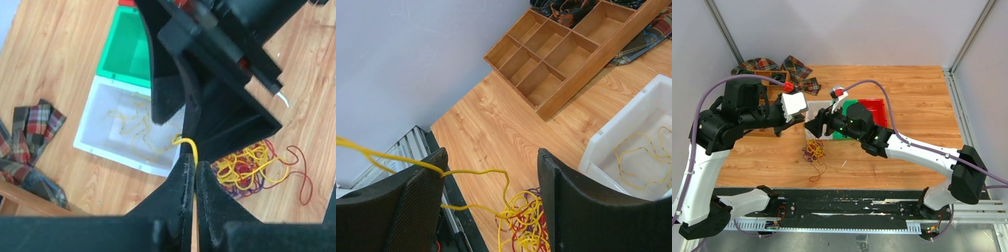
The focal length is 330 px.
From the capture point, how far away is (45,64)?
0.677 meters

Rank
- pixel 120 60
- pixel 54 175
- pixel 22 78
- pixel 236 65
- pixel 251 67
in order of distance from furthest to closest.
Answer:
pixel 22 78 > pixel 54 175 > pixel 120 60 > pixel 251 67 > pixel 236 65

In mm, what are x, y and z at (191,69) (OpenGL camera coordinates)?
(12, 28, -160)

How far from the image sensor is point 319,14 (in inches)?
19.48

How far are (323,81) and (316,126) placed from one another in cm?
7.0

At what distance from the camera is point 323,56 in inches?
19.04

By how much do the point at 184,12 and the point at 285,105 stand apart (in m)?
0.388

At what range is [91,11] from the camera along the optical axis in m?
0.655

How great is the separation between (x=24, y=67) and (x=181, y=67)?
624mm

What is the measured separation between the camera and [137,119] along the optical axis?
0.582 m

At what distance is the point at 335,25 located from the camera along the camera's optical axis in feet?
1.587

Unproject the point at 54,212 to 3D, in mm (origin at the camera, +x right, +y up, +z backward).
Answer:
(-186, -143, -555)

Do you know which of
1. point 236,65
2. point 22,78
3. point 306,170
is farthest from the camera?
point 22,78

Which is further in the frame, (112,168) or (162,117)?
(112,168)

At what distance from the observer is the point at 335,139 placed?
1.512 feet

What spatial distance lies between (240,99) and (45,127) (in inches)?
20.70

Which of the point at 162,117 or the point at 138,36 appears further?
the point at 138,36

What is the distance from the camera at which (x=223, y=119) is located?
201 mm

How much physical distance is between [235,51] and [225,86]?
0.020m

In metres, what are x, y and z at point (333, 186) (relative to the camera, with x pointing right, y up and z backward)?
(0.242, -0.088, -0.451)

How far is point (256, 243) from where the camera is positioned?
0.033 metres

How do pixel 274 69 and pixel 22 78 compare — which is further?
pixel 22 78

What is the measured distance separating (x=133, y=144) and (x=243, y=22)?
1.381 ft
